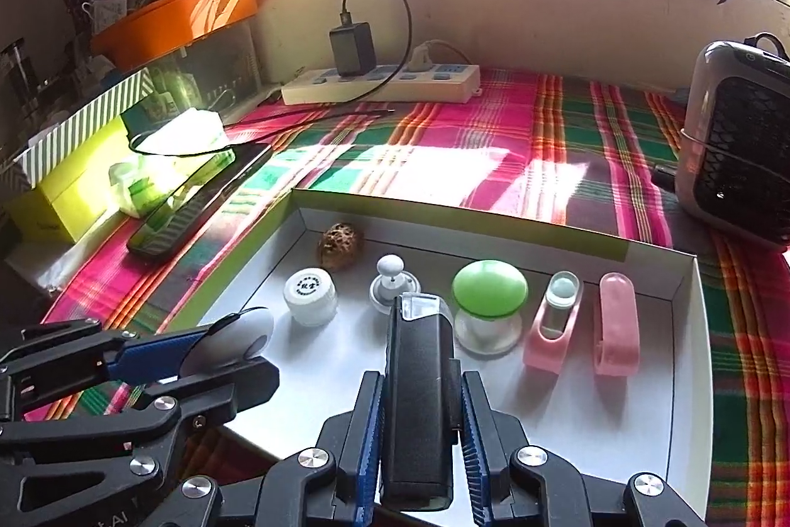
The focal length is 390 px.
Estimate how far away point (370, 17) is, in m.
0.457
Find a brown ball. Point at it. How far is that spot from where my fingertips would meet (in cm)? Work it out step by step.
Where the fingertips would meet: pixel (419, 392), depth ≈ 12.9 cm
Brown ball: pixel (341, 245), depth ≈ 21.1 cm
Ahead = object depth - fingertip depth = 21.1 - 12.9 = 8.2 cm
Right of the fingertips ≈ -4.2 cm
Down from the fingertips ≈ -5.9 cm
Straight-line distance = sqrt(ahead^2 + right^2 + down^2) = sqrt(8.2^2 + (-4.2)^2 + (-5.9)^2) = 10.9 cm
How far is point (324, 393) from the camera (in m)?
0.176
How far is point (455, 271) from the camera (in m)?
0.215
